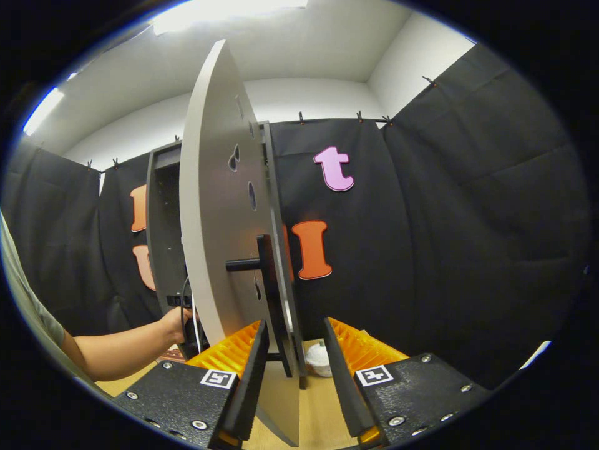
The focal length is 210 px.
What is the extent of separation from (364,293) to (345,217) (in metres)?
0.31

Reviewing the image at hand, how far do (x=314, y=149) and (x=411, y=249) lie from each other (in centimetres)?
55.7

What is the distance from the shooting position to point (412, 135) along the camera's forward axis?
0.62 metres

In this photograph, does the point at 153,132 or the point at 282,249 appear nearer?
the point at 282,249

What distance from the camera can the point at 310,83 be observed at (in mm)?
1065

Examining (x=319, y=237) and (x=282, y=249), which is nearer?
(x=282, y=249)

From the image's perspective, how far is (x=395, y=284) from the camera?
0.65 meters

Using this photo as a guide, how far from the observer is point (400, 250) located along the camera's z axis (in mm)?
662

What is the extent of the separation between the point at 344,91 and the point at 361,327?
156.9 cm

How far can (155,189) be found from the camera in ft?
1.07

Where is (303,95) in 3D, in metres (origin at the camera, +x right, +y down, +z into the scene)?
(0.037, -0.955, 1.044)

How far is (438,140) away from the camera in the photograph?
1.682 ft

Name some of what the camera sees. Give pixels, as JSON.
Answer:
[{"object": "forearm", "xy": [122, 353]}, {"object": "wooden table", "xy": [321, 413]}]

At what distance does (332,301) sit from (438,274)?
403 mm

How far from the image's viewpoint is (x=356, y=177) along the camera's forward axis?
69.2 centimetres

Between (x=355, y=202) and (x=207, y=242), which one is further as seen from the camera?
(x=355, y=202)

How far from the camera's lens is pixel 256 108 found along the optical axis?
39.95 inches

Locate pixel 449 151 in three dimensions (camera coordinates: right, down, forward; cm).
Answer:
(50.5, -28.1, 48.6)
